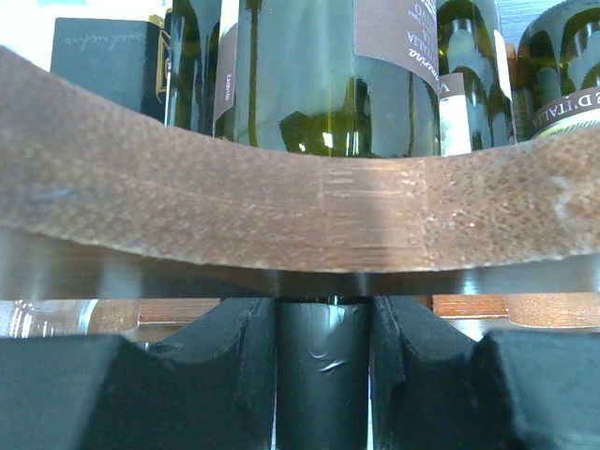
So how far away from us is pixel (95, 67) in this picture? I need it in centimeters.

12.9

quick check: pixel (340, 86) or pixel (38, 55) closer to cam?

pixel (340, 86)

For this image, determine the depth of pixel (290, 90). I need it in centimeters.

9.3

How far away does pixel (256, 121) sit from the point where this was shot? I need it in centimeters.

9.6

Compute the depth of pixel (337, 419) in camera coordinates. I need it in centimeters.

9.0

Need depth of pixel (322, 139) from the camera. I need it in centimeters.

9.0

